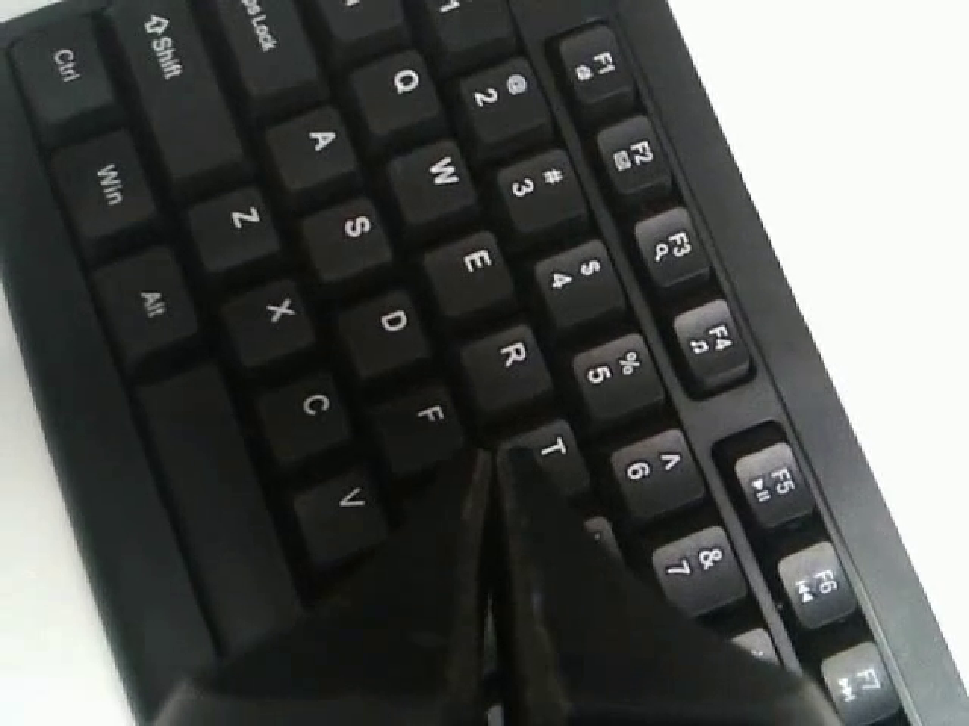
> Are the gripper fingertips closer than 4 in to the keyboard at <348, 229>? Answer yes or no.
yes
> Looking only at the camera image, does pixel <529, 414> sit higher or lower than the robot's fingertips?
higher
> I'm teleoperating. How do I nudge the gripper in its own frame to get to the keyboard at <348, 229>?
left 1.0 in, then up 1.7 in, then forward 1.5 in
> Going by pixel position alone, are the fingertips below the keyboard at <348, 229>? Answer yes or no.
yes
